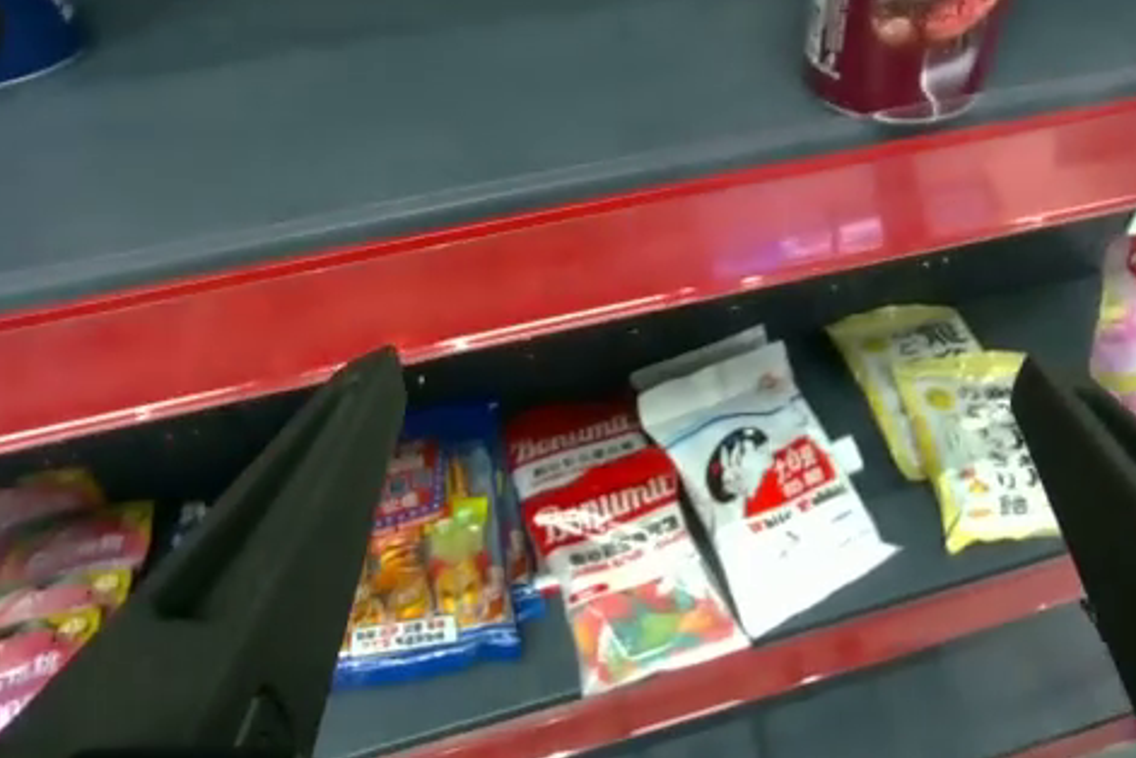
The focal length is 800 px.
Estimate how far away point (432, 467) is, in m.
0.662
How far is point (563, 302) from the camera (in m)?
0.262
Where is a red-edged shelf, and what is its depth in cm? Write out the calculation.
Location: (606, 232)
Endpoints: (641, 193), (665, 307)
Apparent span = sqrt((665 - 641)^2 + (307 - 193)^2) = 116 px
Real span: about 3.8 cm
Distance from the camera = focal length * real span / apparent span = 800 * 3.8 / 116 = 26.2 cm
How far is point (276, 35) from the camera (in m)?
0.358
